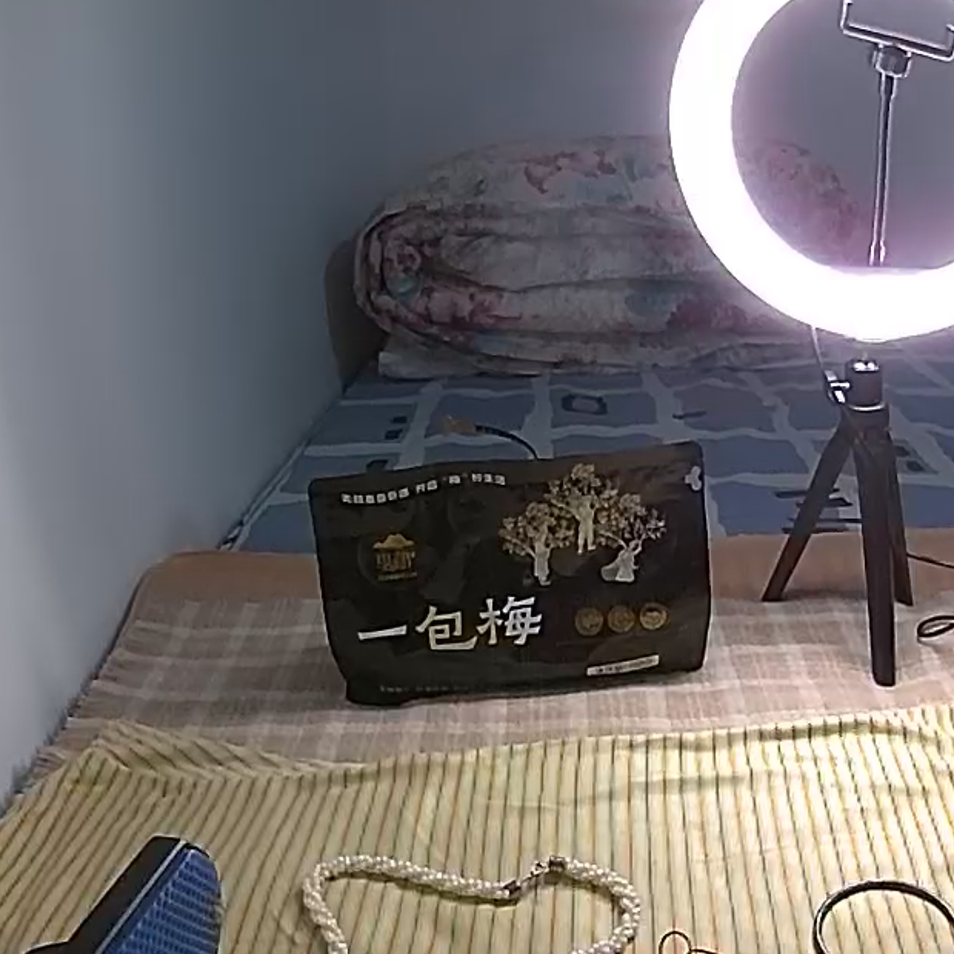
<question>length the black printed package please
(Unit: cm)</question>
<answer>23.7</answer>
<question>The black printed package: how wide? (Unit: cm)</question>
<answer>14.4</answer>
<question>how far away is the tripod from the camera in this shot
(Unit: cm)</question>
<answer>59.0</answer>
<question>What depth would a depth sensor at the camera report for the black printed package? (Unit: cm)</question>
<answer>56.6</answer>
